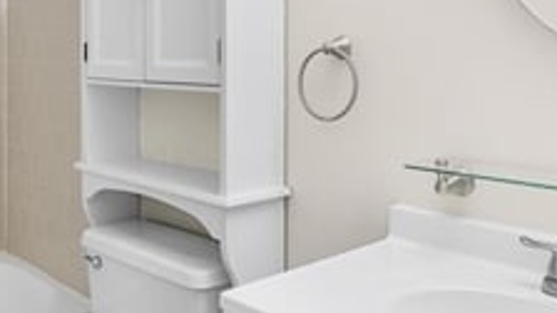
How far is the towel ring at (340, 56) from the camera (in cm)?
152.4
